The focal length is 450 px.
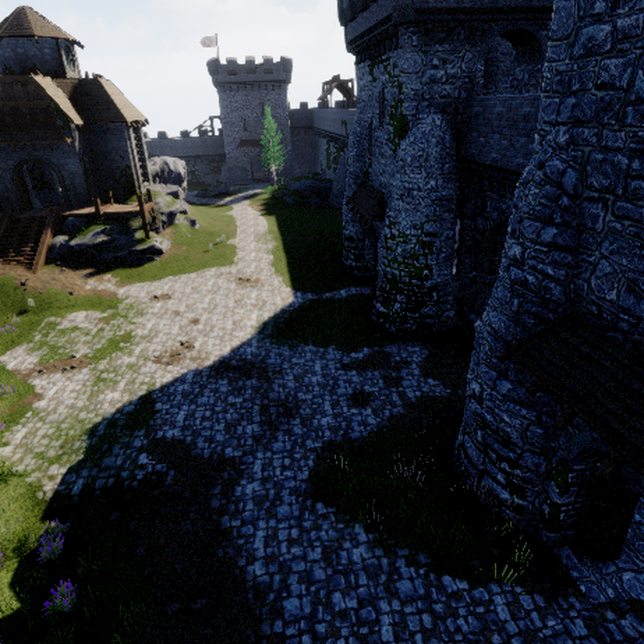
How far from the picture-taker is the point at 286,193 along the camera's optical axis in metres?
54.4

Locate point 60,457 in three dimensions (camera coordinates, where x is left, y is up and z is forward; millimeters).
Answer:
(8736, -4494, 15305)

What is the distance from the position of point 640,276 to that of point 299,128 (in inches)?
2662

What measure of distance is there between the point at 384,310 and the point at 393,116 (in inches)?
374

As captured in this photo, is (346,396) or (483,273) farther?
(483,273)

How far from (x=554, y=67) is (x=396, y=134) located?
11661mm

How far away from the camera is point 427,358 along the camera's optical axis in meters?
20.7

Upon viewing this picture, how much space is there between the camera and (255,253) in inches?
1380

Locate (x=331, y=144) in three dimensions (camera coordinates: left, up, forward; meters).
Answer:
(-1.16, 22.87, 55.81)

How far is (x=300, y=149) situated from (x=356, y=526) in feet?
217

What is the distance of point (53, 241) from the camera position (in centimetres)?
2998

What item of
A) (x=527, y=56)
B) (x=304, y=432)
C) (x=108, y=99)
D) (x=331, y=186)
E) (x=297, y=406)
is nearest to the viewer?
(x=304, y=432)

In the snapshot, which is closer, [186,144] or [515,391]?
[515,391]

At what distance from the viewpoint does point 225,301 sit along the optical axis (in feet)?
86.8

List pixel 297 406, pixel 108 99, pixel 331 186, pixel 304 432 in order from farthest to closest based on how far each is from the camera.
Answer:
pixel 331 186, pixel 108 99, pixel 297 406, pixel 304 432

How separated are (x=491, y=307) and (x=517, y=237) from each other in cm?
215

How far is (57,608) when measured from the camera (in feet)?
36.4

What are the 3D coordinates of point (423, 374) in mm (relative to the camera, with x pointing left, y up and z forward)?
(-4410, -2225, 19588)

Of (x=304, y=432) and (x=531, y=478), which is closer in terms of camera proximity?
(x=531, y=478)

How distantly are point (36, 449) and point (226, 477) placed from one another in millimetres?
6790

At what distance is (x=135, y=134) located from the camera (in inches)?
1491

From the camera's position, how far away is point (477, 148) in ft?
61.6

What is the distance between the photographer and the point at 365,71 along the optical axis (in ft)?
80.8
